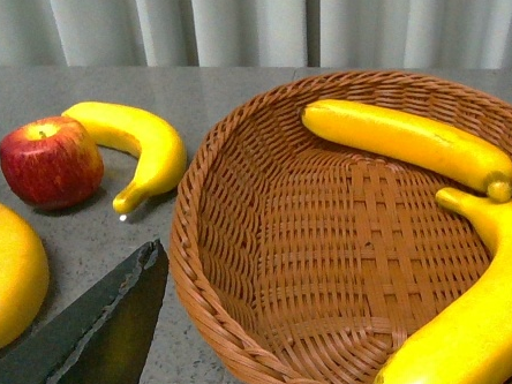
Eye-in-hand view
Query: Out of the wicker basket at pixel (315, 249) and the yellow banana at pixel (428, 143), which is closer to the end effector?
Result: Of the yellow banana at pixel (428, 143) and the wicker basket at pixel (315, 249), the fingertips are closer to the wicker basket.
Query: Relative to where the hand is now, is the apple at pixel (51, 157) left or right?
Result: In the photo, the apple at pixel (51, 157) is found to the left of the gripper.
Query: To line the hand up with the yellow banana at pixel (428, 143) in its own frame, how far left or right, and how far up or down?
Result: To line the gripper up with the yellow banana at pixel (428, 143) in its own frame, it should move 0.094 metres right and 0.114 metres down.
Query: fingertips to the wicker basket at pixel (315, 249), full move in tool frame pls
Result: The hand-frame displacement from the fingertips to the wicker basket at pixel (315, 249) is 0.001 metres right, 0.149 metres down and 0.161 metres forward.
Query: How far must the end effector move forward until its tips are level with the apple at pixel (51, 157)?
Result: In the pointing direction, the distance still to close between the jaws and the apple at pixel (51, 157) is 0.219 metres.
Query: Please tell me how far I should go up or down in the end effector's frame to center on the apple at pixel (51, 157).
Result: The gripper's vertical error to the apple at pixel (51, 157), expressed in its own frame, is 0.111 metres down.
